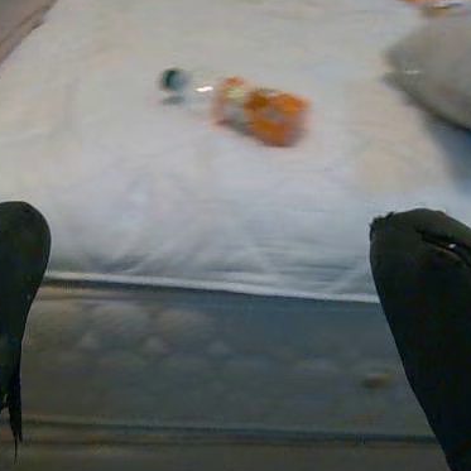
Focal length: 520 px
estimated width of the bottle ... 5.5 cm
distance camera to the bottle ... 55.1 cm
